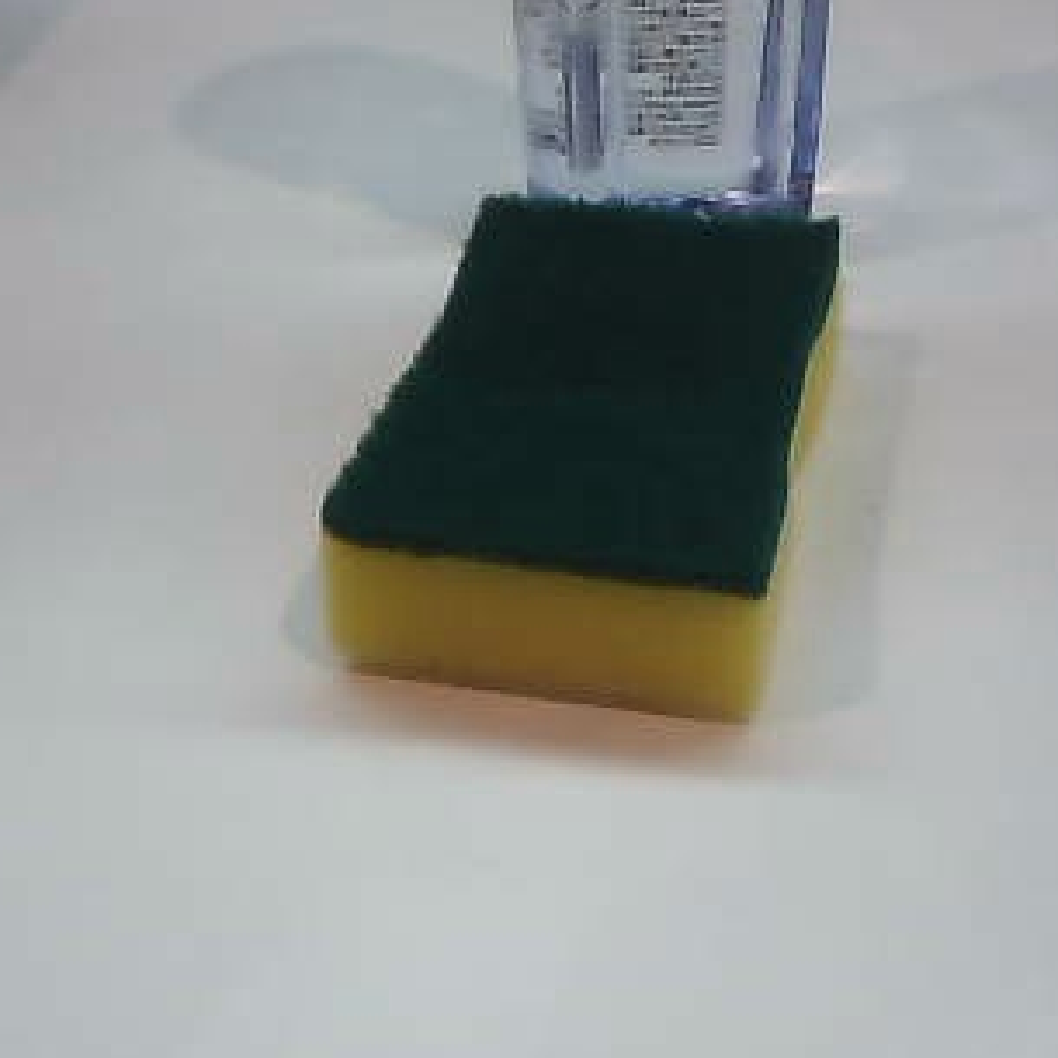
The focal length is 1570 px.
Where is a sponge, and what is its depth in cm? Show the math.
Pixel: (556, 508)
Edge pixels: (379, 414), (791, 474)
Size in the image = √((791 - 379)² + (474 - 414)²) = 416 px
Physical size ≈ 6.7 cm
Depth = focal length × physical size / size in the image = 1570 × 6.7 / 416 = 25.3 cm
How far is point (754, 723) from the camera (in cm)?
24.2
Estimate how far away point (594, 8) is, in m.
0.295
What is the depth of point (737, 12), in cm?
29.5
